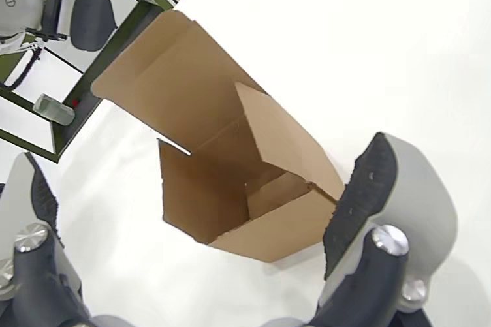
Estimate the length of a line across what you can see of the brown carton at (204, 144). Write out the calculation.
Real size: about 18.7 cm
Endpoints: (117, 58), (306, 246)
Apparent size = sqrt((306 - 117)^2 + (246 - 58)^2) = 267 px
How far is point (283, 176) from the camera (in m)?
0.280
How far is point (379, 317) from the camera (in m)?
0.063
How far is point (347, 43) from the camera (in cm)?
29.6
